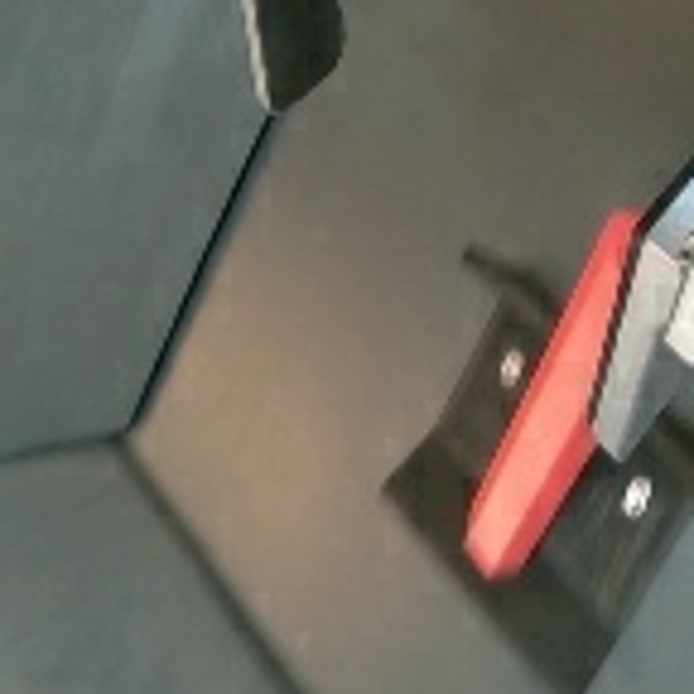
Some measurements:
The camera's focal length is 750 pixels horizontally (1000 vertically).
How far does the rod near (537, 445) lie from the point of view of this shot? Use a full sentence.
In this image, the depth of the rod near (537, 445) is roughly 30.0 cm.

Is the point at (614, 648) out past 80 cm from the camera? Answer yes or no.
No

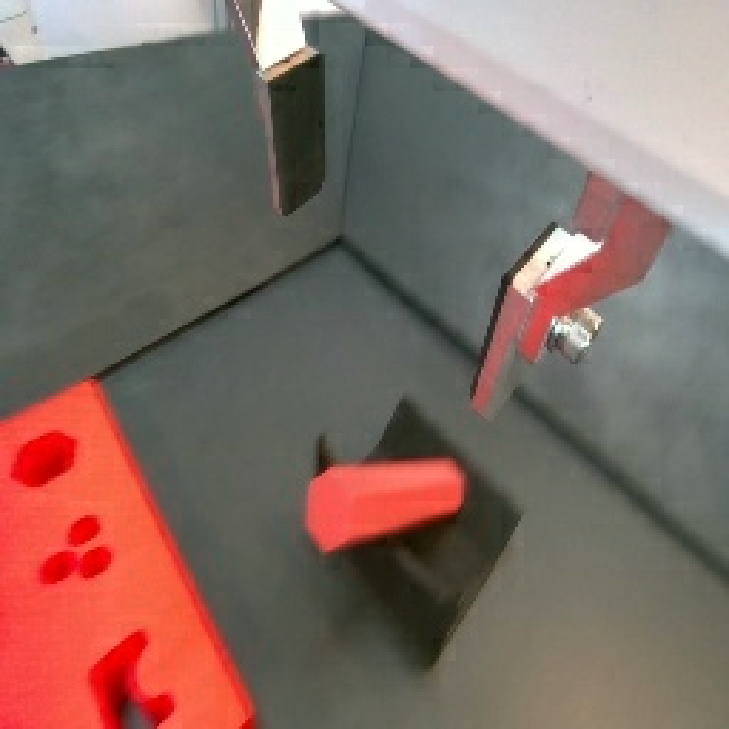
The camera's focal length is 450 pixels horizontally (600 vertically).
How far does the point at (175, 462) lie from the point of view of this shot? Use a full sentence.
In this image, the depth of the point at (175, 462) is roughly 36.8 cm.

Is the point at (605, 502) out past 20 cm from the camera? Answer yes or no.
Yes

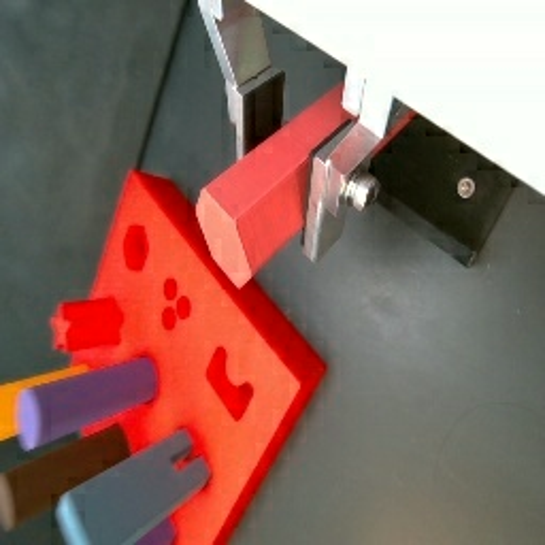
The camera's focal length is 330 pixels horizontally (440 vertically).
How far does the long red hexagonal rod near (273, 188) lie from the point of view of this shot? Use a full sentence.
In this image, the depth of the long red hexagonal rod near (273, 188) is roughly 12.4 cm.

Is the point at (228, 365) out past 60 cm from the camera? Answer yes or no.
No

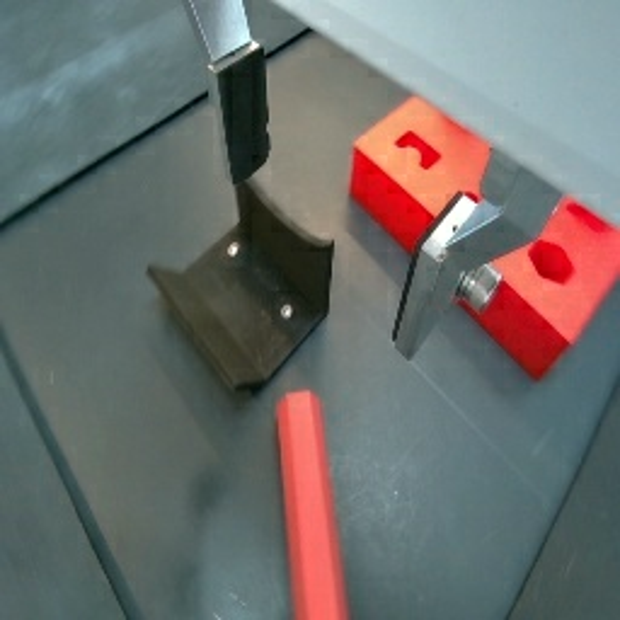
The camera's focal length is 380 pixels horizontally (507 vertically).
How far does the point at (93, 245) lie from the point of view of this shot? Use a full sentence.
In this image, the depth of the point at (93, 245) is roughly 38.1 cm.

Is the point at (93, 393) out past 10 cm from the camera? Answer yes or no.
Yes

